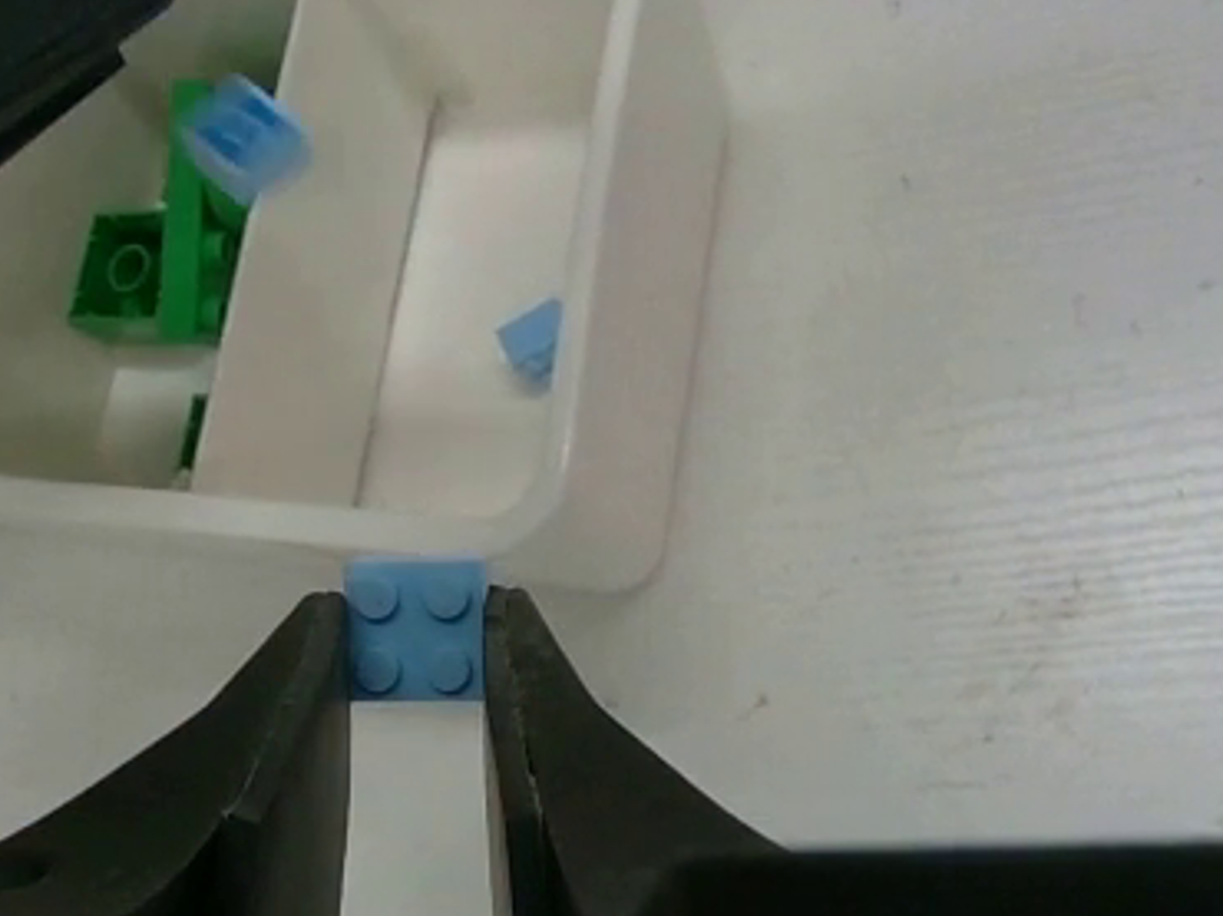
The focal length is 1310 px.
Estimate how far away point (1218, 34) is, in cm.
26.5
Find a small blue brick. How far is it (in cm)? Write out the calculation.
Pixel: (414, 620)
Edge pixels: (416, 563), (416, 699)
Apparent span = 699 − 563 = 136 px
Real span ≈ 1.5 cm
Depth = focal length × real span ÷ apparent span = 1310 × 1.5 ÷ 136 = 14.4 cm
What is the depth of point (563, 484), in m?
0.199
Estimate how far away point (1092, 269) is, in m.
0.263
